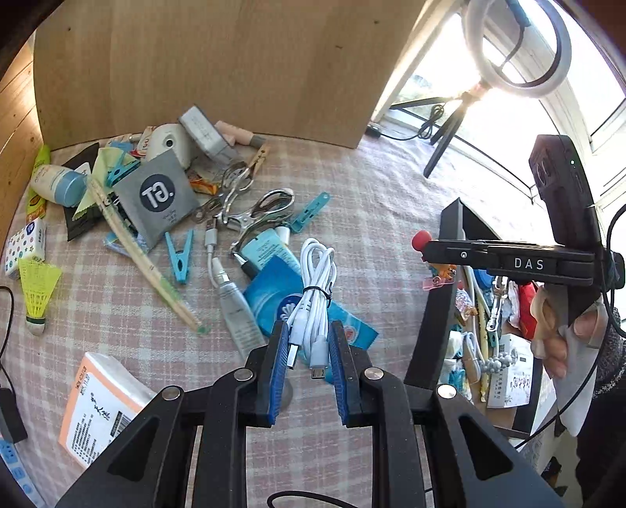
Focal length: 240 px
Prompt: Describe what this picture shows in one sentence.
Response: A black gripper with blue-lined jaws reaches over a checked cloth covered in small household items, including a bundled white cable, scissors, clothes pegs and a shuttlecock, while a gloved hand holds another gripper device beside a dark box of odds and ends on the right.

Prompt: Please compare point column 317, row 157 and point column 209, row 277 and say which is nearer to the camera.
Response: Point column 209, row 277

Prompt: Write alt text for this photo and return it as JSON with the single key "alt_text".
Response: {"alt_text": "Gripper's view of a checked cloth strewn with small household objects, with a box of items and a gloved hand holding a second gripper device on the right, near a window."}

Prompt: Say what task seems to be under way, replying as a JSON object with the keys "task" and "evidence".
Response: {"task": "picking up small items from a cluttered surface, possibly to sort them into a box", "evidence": "the open gripper jaws are on either side of a bundled white cable, and a box of mixed items stands on the right"}

